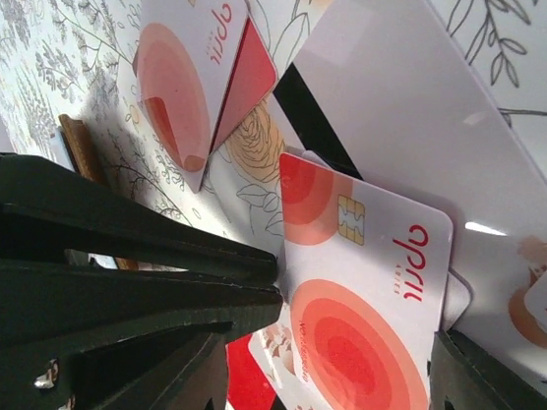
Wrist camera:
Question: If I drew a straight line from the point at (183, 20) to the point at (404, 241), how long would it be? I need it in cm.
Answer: 9.7 centimeters

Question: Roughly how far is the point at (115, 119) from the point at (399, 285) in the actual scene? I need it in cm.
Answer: Roughly 18.4 centimeters in a straight line.

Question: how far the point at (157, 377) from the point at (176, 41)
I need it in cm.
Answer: ~10.9 centimeters

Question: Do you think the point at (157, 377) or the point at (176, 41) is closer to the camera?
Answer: The point at (157, 377) is nearer.

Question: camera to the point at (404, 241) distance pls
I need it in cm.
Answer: It's about 8.9 centimeters away.

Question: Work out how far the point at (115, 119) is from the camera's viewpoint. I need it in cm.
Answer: Its depth is about 22.8 centimeters.

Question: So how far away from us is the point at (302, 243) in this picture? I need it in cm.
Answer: Around 12.2 centimeters.

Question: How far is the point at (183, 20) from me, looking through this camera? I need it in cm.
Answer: The depth is 13.5 centimeters.

